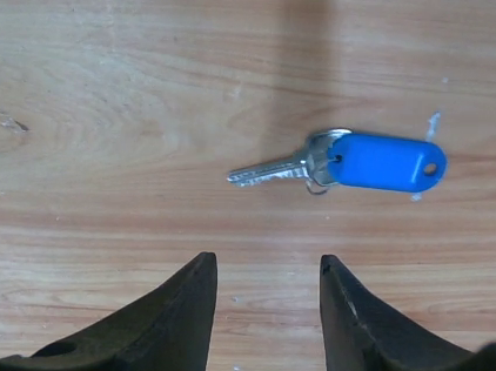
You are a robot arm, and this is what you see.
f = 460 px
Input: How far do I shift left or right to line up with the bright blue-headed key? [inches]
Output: 1.5 in right
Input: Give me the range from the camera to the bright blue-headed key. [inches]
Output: 7.1 in
